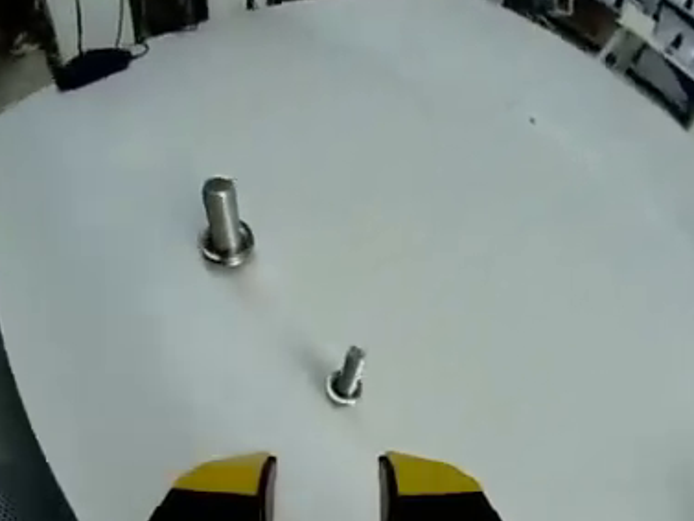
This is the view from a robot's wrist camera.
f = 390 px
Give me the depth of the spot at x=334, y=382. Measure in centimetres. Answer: 20.9 centimetres
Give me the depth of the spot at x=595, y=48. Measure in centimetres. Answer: 342.4 centimetres
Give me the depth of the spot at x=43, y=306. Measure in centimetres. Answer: 21.6 centimetres
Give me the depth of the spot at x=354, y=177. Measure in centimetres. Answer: 32.4 centimetres
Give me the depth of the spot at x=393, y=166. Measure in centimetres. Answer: 33.9 centimetres
